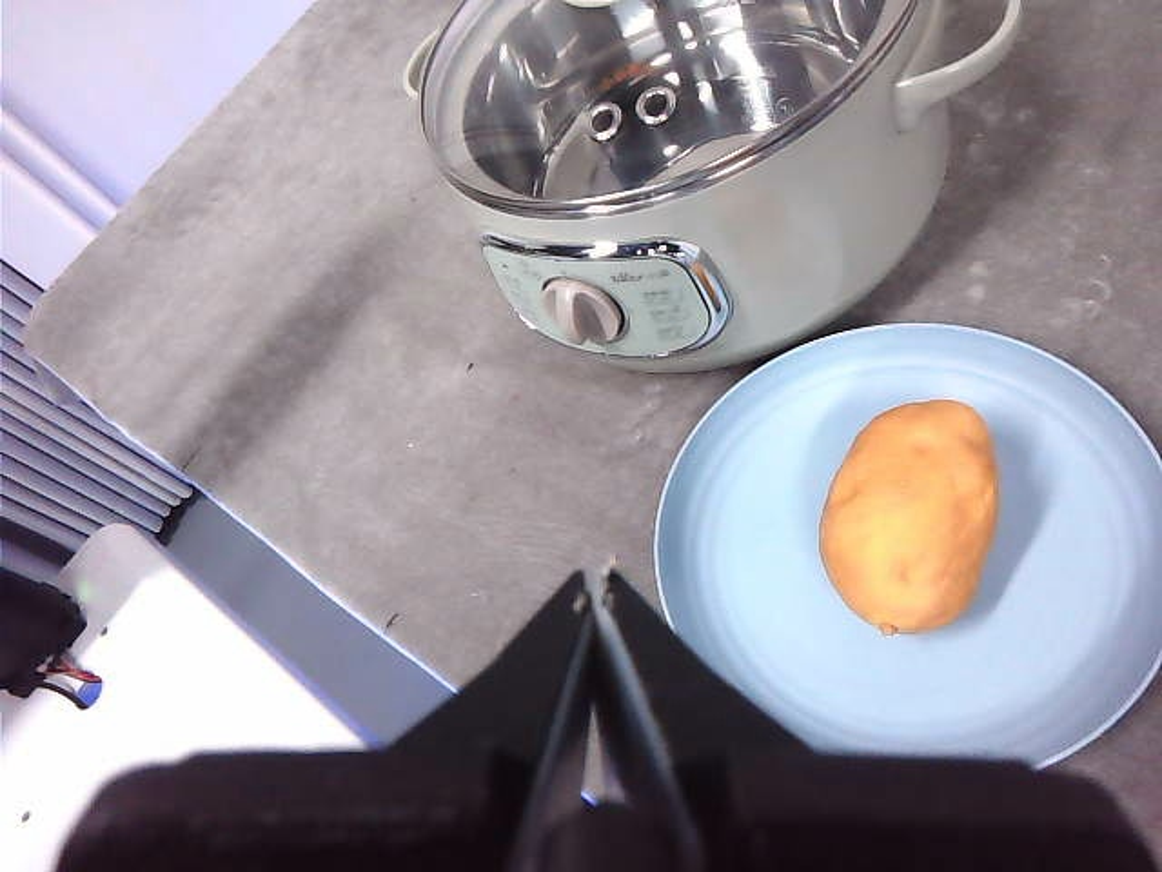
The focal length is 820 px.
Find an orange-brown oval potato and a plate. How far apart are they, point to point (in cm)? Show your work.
Orange-brown oval potato: at (910, 513), depth: about 29.7 cm
Plate: at (1055, 649), depth: about 30.9 cm
Offset in the image plane: about 7.9 cm
Depth offset = 30.9 - 29.7 = 1.2 cm
Distance = sqrt(offset in the image plane^2 + depth offset^2) = sqrt(7.9^2 + 1.2^2) = 8.0 cm
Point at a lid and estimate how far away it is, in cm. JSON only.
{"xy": [583, 108], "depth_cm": 47.0}
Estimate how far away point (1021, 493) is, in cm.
34.1
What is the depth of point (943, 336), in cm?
36.9
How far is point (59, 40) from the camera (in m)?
1.18
